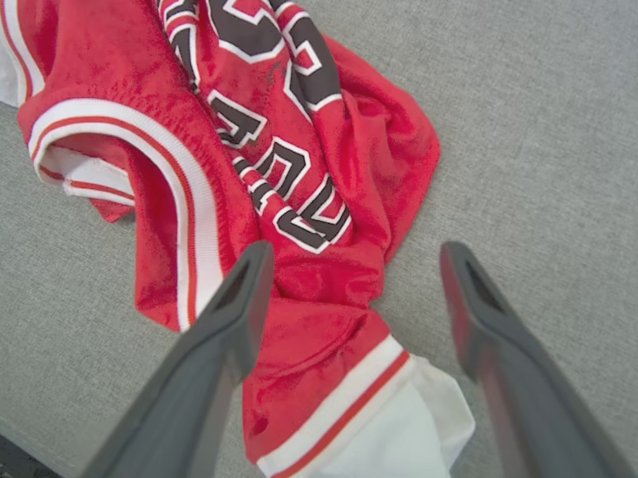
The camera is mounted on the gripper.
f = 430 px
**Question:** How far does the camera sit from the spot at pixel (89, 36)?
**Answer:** About 19.1 cm.

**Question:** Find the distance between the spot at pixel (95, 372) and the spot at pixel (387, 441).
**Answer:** Straight line: 15.3 cm.

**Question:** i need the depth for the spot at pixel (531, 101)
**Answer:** About 23.3 cm.

